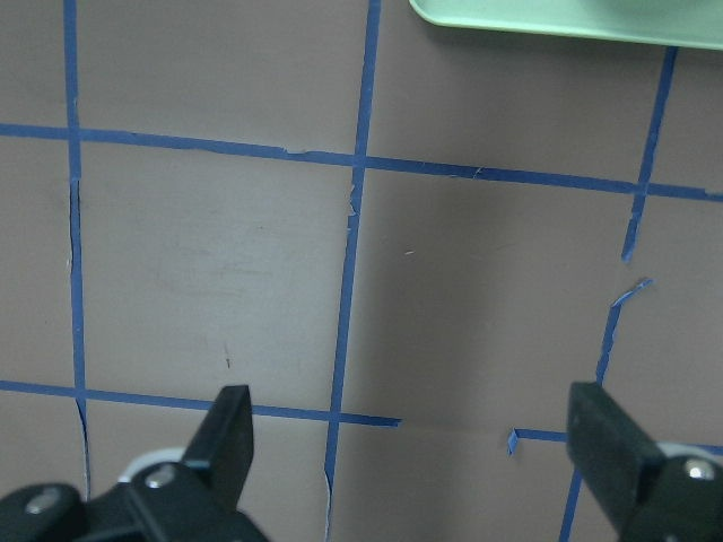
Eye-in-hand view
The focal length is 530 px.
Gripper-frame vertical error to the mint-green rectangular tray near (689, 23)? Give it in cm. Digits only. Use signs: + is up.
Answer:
17.5
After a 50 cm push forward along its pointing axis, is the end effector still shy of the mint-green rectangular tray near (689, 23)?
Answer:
Nope.
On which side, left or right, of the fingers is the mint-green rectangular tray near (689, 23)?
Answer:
right
